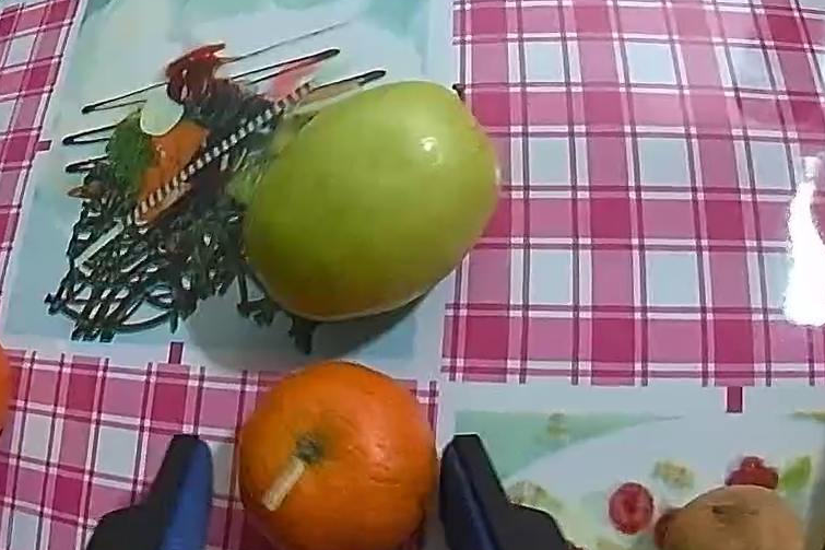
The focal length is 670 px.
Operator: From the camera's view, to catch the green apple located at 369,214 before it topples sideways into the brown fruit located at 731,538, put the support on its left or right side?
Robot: right
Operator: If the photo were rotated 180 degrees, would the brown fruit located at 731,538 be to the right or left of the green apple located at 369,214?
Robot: left
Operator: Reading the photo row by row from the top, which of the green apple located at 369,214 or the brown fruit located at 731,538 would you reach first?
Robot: the green apple
